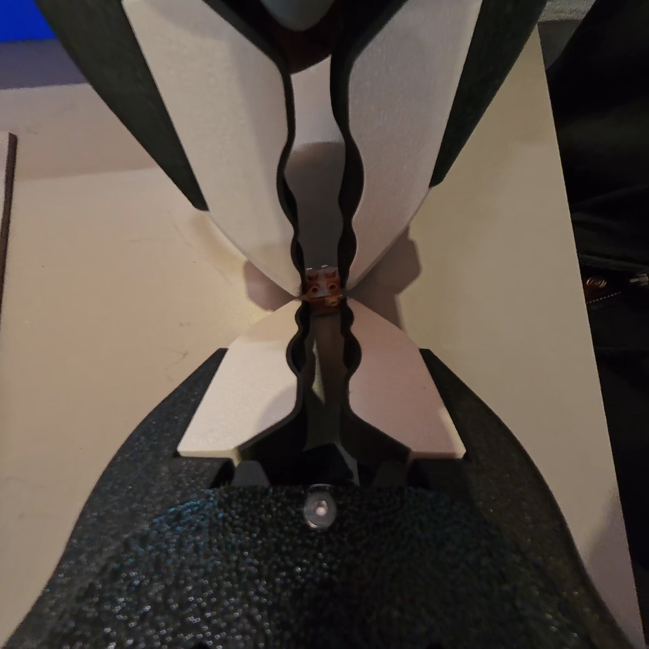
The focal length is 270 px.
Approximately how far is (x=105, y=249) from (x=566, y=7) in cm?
181.0

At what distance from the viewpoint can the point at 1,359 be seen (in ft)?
0.45

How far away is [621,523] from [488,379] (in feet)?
0.32

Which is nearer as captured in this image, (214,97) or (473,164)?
(214,97)

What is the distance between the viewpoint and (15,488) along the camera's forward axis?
0.427 feet

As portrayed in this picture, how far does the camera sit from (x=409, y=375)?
0.271ft

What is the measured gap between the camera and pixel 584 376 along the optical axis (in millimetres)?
151

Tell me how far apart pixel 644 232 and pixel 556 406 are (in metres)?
0.10

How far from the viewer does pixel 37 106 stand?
6.27 inches

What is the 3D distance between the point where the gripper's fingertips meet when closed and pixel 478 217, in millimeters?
108

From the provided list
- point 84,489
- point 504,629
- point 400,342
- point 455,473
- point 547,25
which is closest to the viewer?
point 504,629

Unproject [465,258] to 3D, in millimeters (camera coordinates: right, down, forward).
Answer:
(82, -38, 158)

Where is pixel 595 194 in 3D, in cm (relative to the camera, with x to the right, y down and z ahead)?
(16.0, -7.7, 16.1)

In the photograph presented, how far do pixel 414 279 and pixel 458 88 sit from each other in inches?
3.87

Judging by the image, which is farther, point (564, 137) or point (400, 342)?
point (564, 137)

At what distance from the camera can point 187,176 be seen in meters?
0.07

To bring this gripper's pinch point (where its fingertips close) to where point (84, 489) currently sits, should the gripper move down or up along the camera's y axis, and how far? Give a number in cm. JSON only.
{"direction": "down", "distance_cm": 9.1}

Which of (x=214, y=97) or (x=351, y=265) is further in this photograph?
(x=351, y=265)

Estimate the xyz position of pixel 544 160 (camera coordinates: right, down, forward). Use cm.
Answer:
(13.7, -10.2, 16.9)

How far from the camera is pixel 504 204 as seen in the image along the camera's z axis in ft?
0.54

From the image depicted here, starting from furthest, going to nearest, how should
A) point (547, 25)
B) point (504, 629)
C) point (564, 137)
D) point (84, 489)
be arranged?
point (547, 25), point (564, 137), point (84, 489), point (504, 629)

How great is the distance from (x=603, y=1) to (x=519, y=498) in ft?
0.91

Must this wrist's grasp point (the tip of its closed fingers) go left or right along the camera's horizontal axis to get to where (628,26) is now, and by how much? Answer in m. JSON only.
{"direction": "right", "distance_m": 0.165}

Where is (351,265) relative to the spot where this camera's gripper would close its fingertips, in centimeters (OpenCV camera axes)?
(1.1, -1.2, -4.0)

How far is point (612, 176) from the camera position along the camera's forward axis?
153mm

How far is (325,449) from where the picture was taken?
0.14 metres
